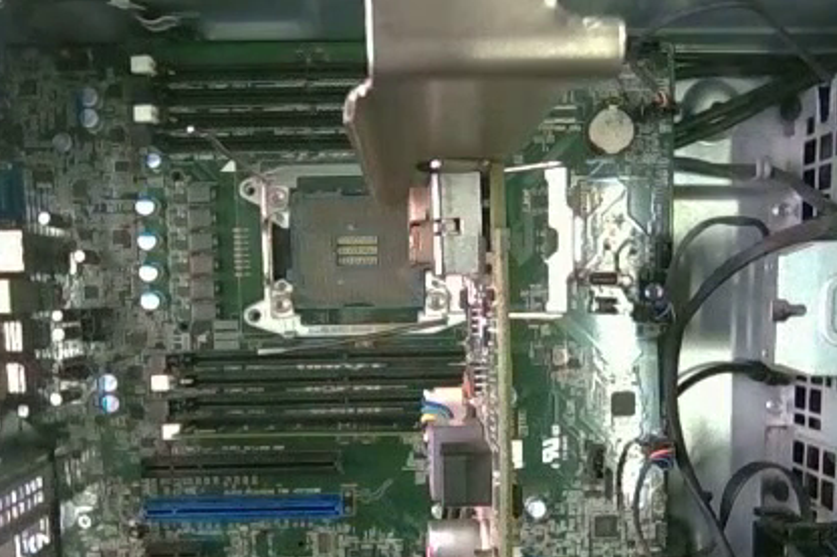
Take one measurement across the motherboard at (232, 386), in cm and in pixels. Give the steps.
Real size: about 29.4 cm
Endpoints: (1, 395), (656, 372)
Apparent size = sqrt((656 - 1)^2 + (395 - 372)^2) = 655 px
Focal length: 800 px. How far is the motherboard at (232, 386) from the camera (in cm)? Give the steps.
Distance from the camera = focal length * real size / apparent size = 800 * 29.4 / 655 = 35.9 cm
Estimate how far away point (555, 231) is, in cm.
31.3
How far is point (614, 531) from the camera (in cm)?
37.4
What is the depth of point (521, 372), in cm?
36.4
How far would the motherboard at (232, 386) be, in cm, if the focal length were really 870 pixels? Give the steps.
Distance from the camera = focal length * real size / apparent size = 870 * 29.4 / 655 = 39.1 cm
